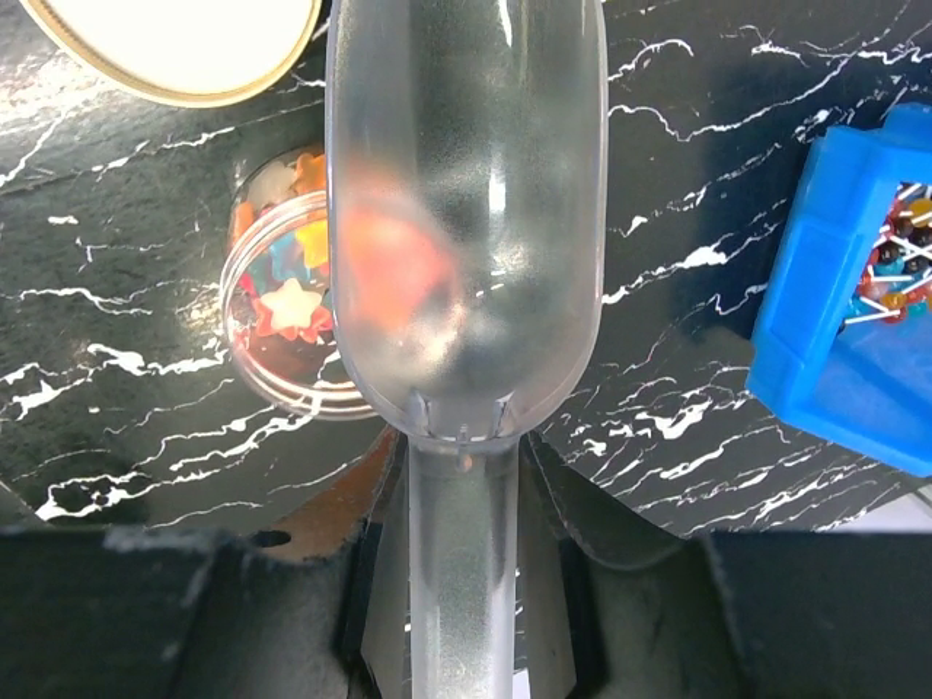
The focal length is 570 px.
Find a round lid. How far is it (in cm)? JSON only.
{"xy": [176, 51], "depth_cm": 18.0}
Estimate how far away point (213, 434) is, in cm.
27.2
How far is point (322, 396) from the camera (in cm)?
22.6
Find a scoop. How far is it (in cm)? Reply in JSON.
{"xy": [468, 127], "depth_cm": 10.4}
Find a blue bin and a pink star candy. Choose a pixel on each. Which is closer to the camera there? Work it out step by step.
Blue bin: pixel (855, 386), depth ≈ 32.4 cm
Pink star candy: pixel (293, 305), depth ≈ 21.4 cm
Depths: 21.4 < 32.4
Answer: pink star candy
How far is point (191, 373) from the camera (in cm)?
25.0
